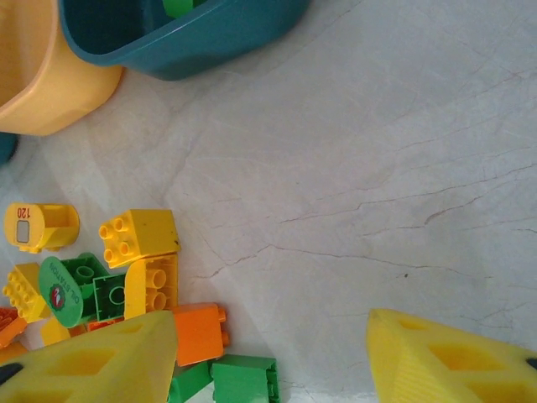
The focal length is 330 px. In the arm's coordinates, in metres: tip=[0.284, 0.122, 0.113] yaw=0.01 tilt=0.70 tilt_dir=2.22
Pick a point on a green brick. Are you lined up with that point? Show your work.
Green brick: pixel (245, 380)
Spot straight below the gripper: (351, 278)
Error right in the image ≈ -0.062 m
Error up in the image ≈ -0.062 m
Image right, in the arm's axes = (cos(yaw), sin(yaw)) = (cos(0.01), sin(0.01)) = (1.000, 0.010)
Image up, in the arm's axes = (-sin(yaw), cos(yaw)) = (-0.010, 1.000)
Move = error right × image right + error up × image up = -0.062 × (1.000, 0.010) + (-0.062) × (-0.010, 1.000) = (-0.061, -0.063) m
Target = tip + move = (0.284, 0.122) + (-0.061, -0.063) = (0.223, 0.059) m
Length of the move = √((-0.061)² + (-0.063)²) = 0.088 m
Lined up (within 0.02 m)? 0.088 ≥ 0.02, so no
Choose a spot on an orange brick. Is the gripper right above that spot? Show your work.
Orange brick: pixel (200, 333)
Spot straight below the gripper: (351, 278)
Error right in the image ≈ -0.089 m
Error up in the image ≈ -0.036 m
Image right, in the arm's axes = (cos(yaw), sin(yaw)) = (cos(0.01), sin(0.01)) = (1.000, 0.010)
Image up, in the arm's axes = (-sin(yaw), cos(yaw)) = (-0.010, 1.000)
Move = error right × image right + error up × image up = -0.089 × (1.000, 0.010) + (-0.036) × (-0.010, 1.000) = (-0.089, -0.037) m
Target = tip + move = (0.284, 0.122) + (-0.089, -0.037) = (0.195, 0.085) m
Length of the move = √((-0.089)² + (-0.037)²) = 0.096 m
Lined up (within 0.02 m)? 0.096 ≥ 0.02, so no
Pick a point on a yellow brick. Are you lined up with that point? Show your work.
Yellow brick: pixel (138, 238)
Spot straight below the gripper: (351, 278)
Error right in the image ≈ -0.127 m
Error up in the image ≈ 0.023 m
Image right, in the arm's axes = (cos(yaw), sin(yaw)) = (cos(0.01), sin(0.01)) = (1.000, 0.010)
Image up, in the arm's axes = (-sin(yaw), cos(yaw)) = (-0.010, 1.000)
Move = error right × image right + error up × image up = -0.127 × (1.000, 0.010) + 0.023 × (-0.010, 1.000) = (-0.127, 0.022) m
Target = tip + move = (0.284, 0.122) + (-0.127, 0.022) = (0.157, 0.144) m
Length of the move = √((-0.127)² + 0.022²) = 0.129 m
Lined up (within 0.02 m)? 0.129 ≥ 0.02, so no
